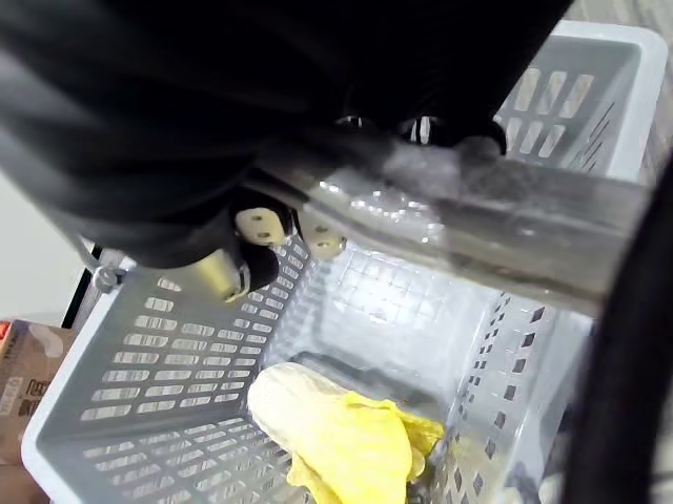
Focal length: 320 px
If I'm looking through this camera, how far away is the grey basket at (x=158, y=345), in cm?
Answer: I'd estimate 25.5 centimeters.
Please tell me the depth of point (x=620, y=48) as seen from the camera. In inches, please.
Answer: Approximately 6.2 inches.
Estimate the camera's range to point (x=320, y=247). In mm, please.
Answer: About 99 millimeters.
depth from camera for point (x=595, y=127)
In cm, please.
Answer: That's 17.7 centimeters.
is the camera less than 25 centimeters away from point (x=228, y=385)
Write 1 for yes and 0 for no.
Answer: 0
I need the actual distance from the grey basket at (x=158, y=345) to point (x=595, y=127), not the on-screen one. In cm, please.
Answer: Roughly 32.9 centimeters.
